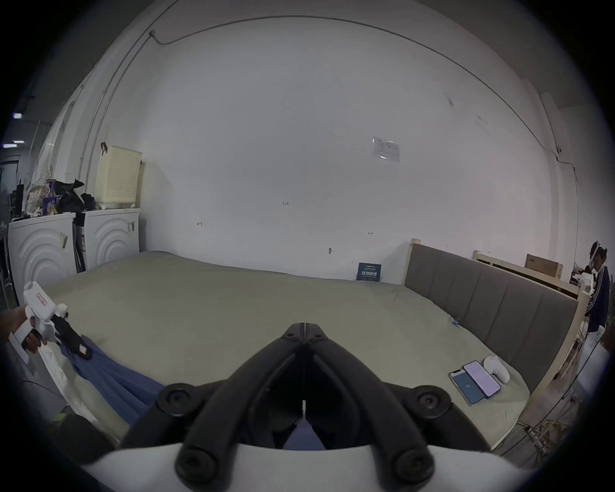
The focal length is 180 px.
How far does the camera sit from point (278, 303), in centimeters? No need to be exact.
~78 centimeters

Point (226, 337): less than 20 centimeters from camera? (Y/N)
N

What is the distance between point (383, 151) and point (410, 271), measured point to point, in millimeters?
~884 millimeters

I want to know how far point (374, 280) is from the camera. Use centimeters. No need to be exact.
~127 centimeters

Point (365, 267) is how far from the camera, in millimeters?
~1261 millimeters

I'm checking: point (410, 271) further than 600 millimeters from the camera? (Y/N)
Y

